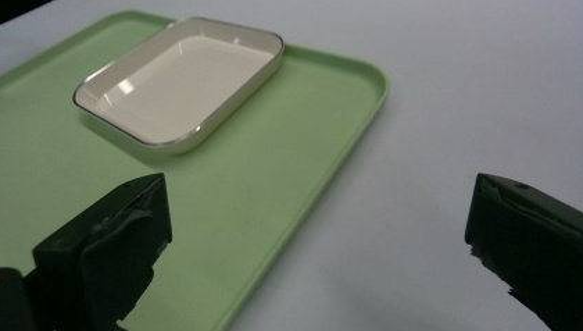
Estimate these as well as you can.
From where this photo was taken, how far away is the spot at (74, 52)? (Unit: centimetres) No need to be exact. 36
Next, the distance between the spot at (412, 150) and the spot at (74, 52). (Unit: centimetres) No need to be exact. 40
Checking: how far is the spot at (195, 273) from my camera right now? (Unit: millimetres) 163
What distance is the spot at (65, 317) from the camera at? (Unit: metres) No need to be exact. 0.06
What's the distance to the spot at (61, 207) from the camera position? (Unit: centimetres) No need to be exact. 21
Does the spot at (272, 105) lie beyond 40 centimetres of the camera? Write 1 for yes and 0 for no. 0
